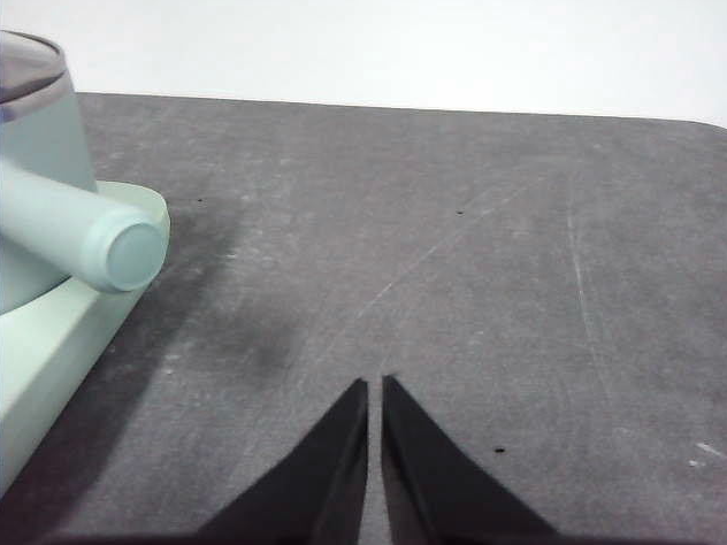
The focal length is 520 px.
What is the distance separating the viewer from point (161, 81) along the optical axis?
678mm

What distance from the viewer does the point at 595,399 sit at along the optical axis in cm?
27.4

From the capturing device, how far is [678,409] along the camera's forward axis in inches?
10.59

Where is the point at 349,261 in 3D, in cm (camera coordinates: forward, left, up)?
(37.8, 1.0, 0.8)

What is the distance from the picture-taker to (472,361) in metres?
0.295

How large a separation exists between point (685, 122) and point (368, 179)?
45.6 centimetres

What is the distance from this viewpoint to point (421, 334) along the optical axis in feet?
1.029

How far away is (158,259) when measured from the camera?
19.1 centimetres

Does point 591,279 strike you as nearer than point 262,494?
No

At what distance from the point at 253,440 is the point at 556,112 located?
0.583m

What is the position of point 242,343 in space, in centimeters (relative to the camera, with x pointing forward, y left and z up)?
(30.4, 7.1, -4.1)

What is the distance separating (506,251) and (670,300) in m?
0.113

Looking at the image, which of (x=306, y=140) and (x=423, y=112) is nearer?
(x=306, y=140)

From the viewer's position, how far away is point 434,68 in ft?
2.112

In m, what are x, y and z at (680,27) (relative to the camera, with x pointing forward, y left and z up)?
(0.595, -0.367, 0.285)

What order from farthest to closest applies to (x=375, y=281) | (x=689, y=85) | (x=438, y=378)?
1. (x=689, y=85)
2. (x=375, y=281)
3. (x=438, y=378)

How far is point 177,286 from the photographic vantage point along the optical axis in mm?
346

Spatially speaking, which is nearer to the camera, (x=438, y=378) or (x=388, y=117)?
(x=438, y=378)

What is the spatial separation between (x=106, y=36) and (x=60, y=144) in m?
0.509

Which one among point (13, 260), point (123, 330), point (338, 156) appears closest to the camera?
point (13, 260)

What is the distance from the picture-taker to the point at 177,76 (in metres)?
0.673

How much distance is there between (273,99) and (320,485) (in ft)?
2.181
